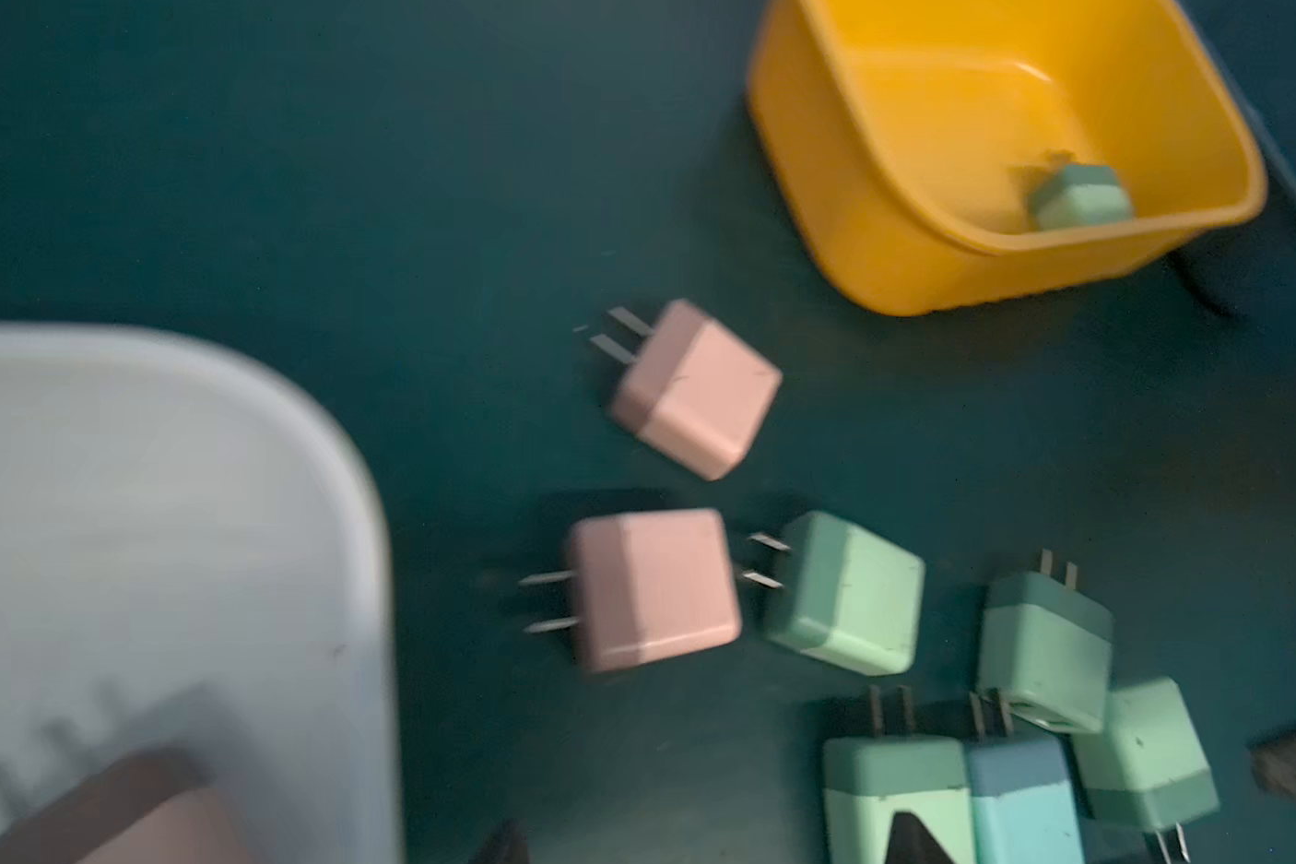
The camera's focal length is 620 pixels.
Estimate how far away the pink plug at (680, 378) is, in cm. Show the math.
True size ~ 4.4 cm
Opposite edges: (641, 439), (717, 321)
Size in the image = sqrt((717 - 641)**2 + (439 - 321)**2) = 140 px
Depth = focal length * true size / size in the image = 620 * 4.4 / 140 = 19.5 cm
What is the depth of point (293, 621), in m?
0.16
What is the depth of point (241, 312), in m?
0.18
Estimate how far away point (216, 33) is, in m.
0.20
